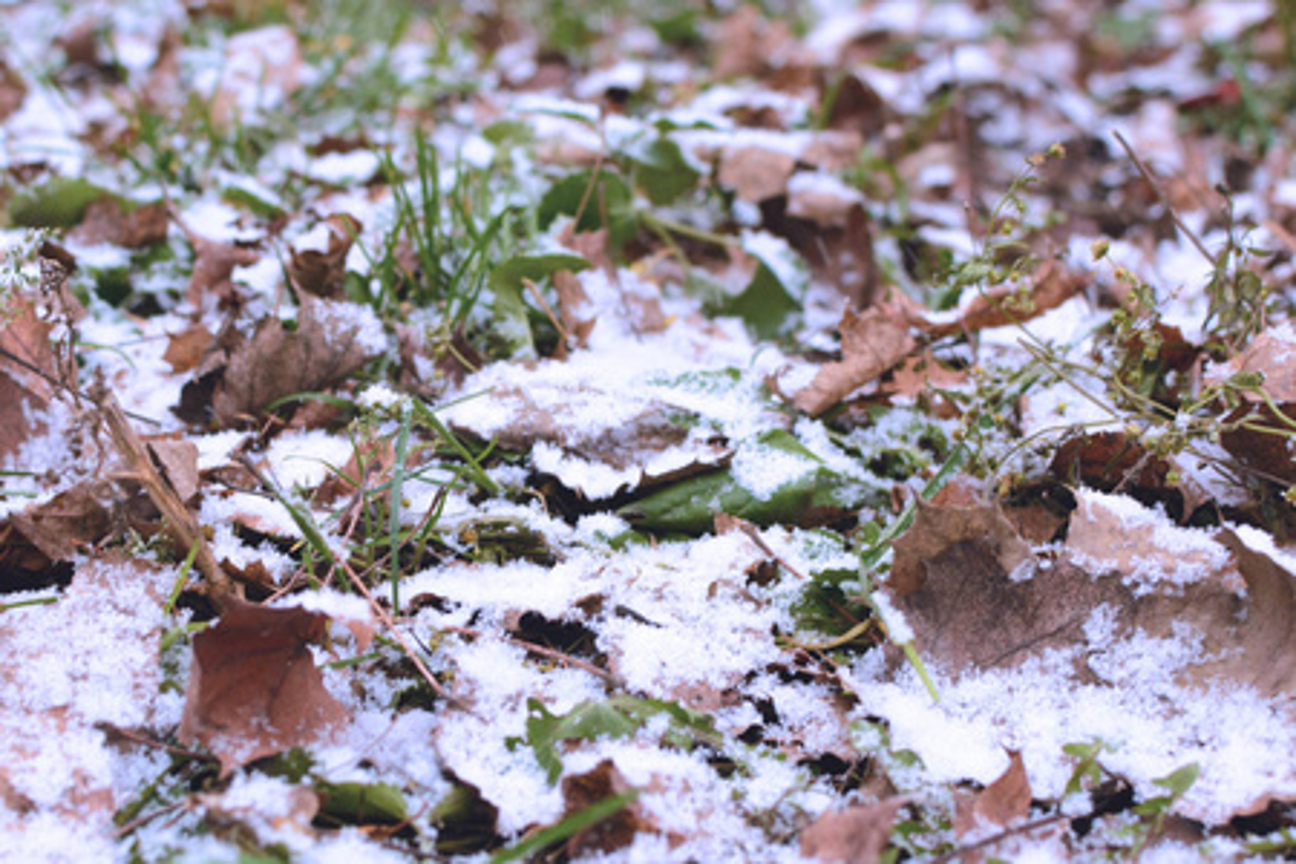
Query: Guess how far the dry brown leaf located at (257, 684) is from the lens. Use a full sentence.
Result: In camera coordinates, the dry brown leaf located at (257, 684) has a depth of 0.396 m.
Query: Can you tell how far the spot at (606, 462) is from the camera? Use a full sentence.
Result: The distance between the lens and the spot at (606, 462) is 0.520 m.
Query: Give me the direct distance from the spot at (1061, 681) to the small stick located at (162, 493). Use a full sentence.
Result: The vector from the spot at (1061, 681) to the small stick located at (162, 493) has a length of 0.290 m.
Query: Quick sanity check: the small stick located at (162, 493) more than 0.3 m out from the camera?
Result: yes
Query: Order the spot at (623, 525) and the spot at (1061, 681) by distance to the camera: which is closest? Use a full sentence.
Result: Out of the spot at (623, 525) and the spot at (1061, 681), closest to the camera is the spot at (1061, 681).
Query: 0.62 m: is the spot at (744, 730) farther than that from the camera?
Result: no
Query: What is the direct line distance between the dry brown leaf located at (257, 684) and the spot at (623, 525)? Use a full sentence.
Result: A string stretched from the dry brown leaf located at (257, 684) to the spot at (623, 525) would measure 0.150 m.
